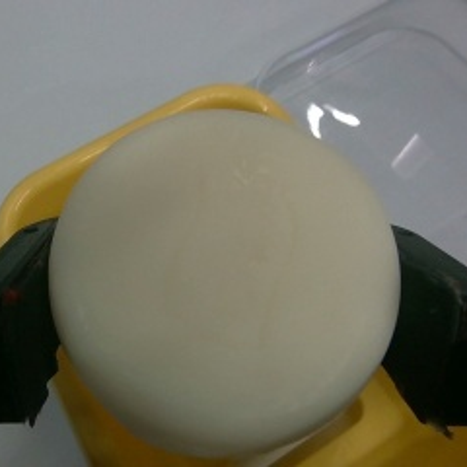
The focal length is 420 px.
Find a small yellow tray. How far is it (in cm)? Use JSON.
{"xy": [374, 436], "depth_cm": 12.6}
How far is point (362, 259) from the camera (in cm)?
7.4
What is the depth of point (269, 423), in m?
0.064
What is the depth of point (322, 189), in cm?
7.8
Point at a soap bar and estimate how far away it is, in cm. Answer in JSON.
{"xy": [226, 265], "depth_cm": 7.2}
